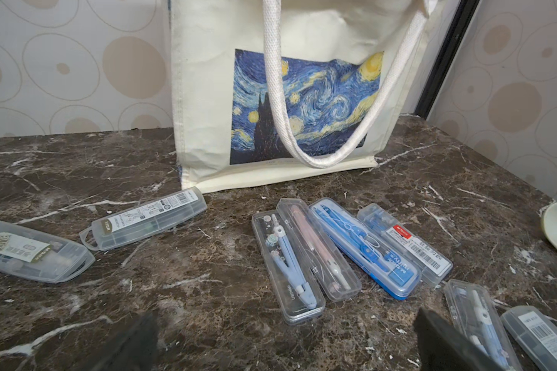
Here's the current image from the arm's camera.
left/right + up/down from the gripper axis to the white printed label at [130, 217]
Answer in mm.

Shift 187 millimetres to the left and 92 millimetres down.

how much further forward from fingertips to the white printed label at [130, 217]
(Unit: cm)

About 19.7 centimetres along the axis.

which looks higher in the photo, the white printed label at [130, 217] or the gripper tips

The white printed label at [130, 217] is higher in the photo.

